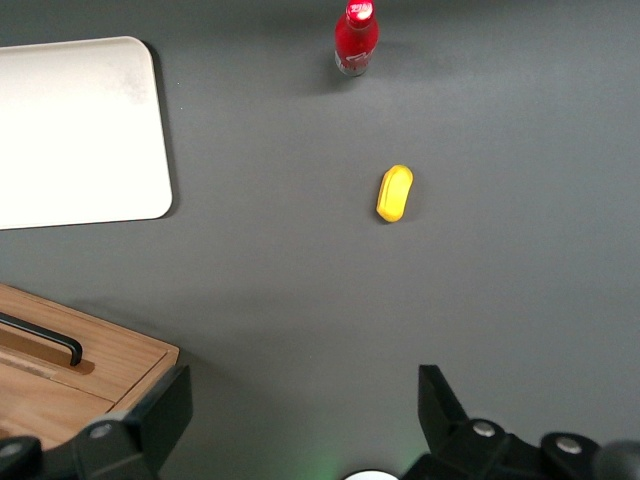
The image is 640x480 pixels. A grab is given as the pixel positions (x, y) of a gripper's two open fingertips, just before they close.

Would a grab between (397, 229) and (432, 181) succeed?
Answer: No

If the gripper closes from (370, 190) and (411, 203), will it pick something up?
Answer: Yes

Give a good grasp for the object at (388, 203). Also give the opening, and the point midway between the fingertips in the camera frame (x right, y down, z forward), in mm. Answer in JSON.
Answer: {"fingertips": [[373, 189], [410, 197]], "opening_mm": 58, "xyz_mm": [102, -72, 583]}

